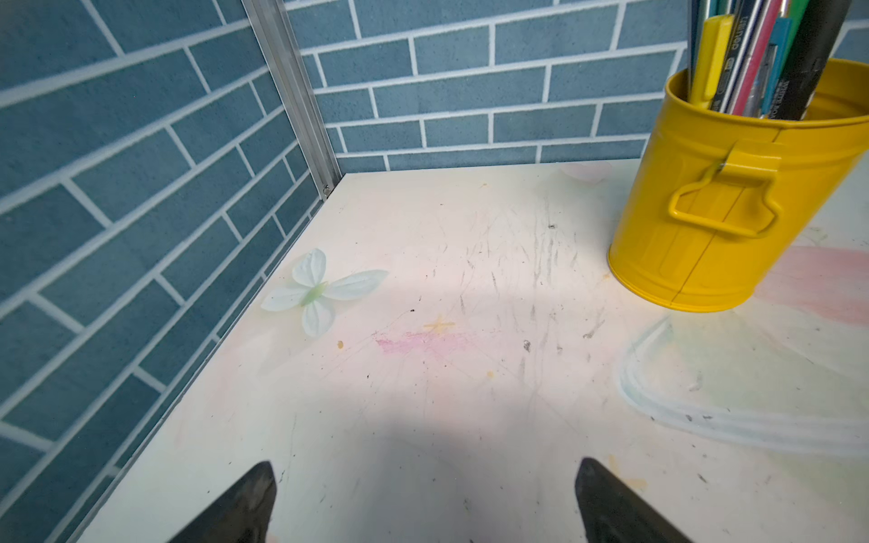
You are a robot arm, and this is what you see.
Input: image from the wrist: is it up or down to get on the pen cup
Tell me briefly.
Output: Looks like up.
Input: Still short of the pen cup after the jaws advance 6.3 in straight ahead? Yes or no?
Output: No.
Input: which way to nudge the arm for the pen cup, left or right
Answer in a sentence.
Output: That's right.
